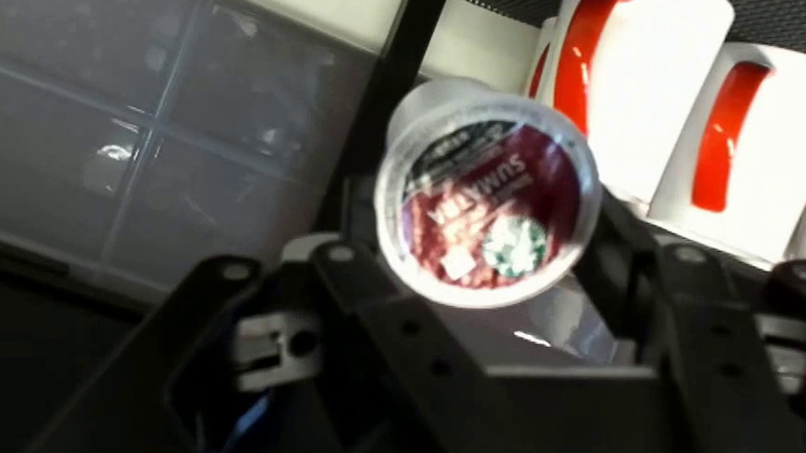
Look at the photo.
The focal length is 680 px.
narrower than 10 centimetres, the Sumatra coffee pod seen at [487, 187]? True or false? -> true
